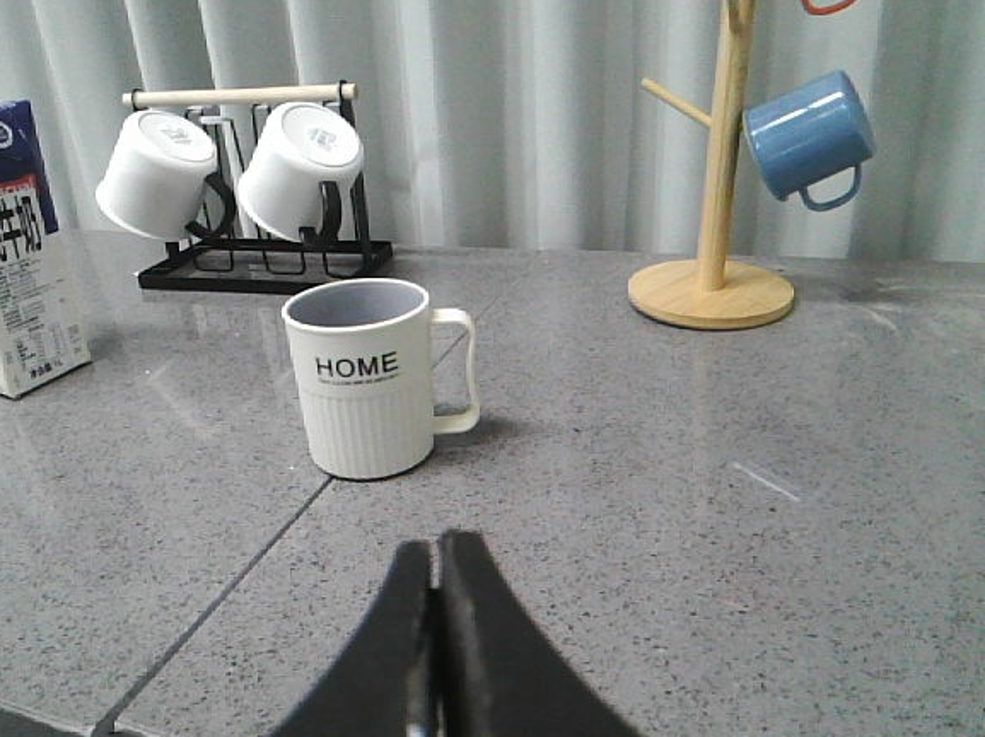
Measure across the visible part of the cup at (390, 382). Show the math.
Real span: about 11.6 cm
Edges: (369, 278), (407, 467)
Span in the image = sqrt((407 - 369)^2 + (467 - 278)^2) = 193 px
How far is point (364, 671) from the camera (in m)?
0.080
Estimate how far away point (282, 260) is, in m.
0.868
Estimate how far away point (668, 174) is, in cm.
79.7
